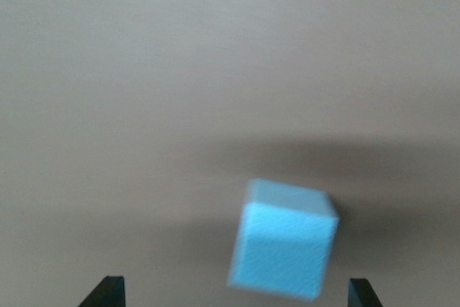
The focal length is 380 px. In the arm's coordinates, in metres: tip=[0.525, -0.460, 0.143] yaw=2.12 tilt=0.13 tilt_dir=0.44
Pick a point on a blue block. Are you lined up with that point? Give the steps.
Blue block: at (288, 226)
Going straight down, the gripper lands at: (246, 220)
Offset right in the image ≈ 0.026 m
Offset up in the image ≈ -0.003 m
Image right, in the arm's axes = (cos(yaw), sin(yaw)) = (cos(2.12), sin(2.12)) = (-0.522, 0.853)
Image up, in the arm's axes = (-sin(yaw), cos(yaw)) = (-0.853, -0.522)
Move = offset right × image right + offset up × image up = 0.026 × (-0.522, 0.853) + (-0.003) × (-0.853, -0.522) = (-0.011, 0.024) m
Target = tip + move = (0.525, -0.460) + (-0.011, 0.024) = (0.514, -0.436) m
Distance to move = √((-0.011)² + 0.024²) = 0.026 m
Lined up (within 0.02 m)? 0.026 ≥ 0.02, so no
